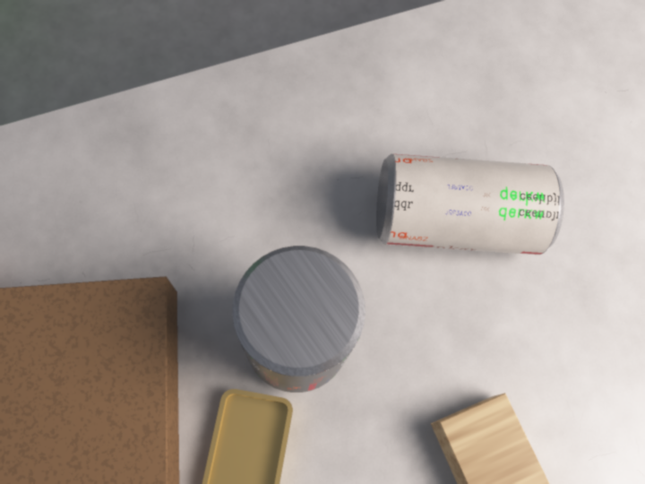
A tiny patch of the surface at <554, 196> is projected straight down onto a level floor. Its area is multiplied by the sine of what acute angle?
84°

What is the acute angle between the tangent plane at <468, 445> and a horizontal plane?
0°

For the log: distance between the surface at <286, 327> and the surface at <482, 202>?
16.8 cm

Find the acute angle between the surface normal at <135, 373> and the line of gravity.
0°

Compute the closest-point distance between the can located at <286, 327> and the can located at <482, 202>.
5.3 cm

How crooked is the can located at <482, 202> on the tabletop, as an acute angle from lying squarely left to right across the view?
3°

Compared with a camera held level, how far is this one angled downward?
71°

